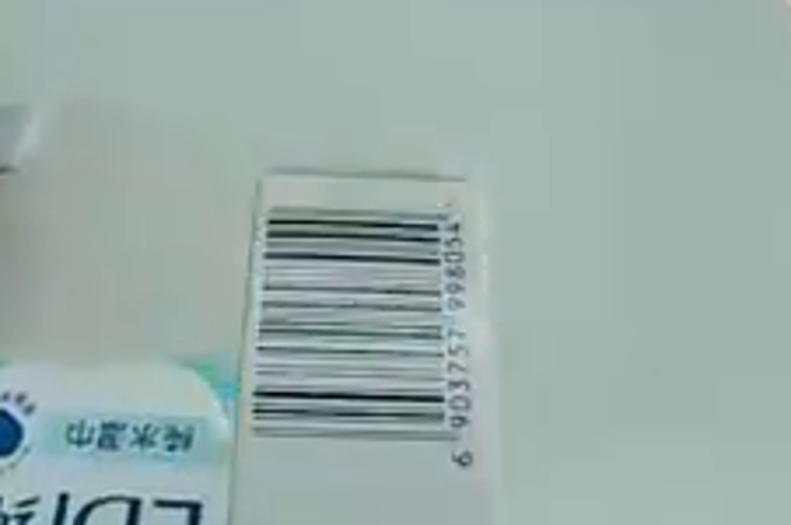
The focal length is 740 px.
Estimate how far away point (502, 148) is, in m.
0.41
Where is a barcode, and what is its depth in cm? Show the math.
Position in the image: (351, 306)
Endpoints: (252, 320), (444, 326)
Size in pixels = sqrt((444 - 252)^2 + (326 - 320)^2) = 192 px
Physical size ≈ 2.3 cm
Depth = focal length * physical size / size in pixels = 740 * 2.3 / 192 = 8.9 cm
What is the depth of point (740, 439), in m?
0.28
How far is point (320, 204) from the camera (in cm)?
9.5
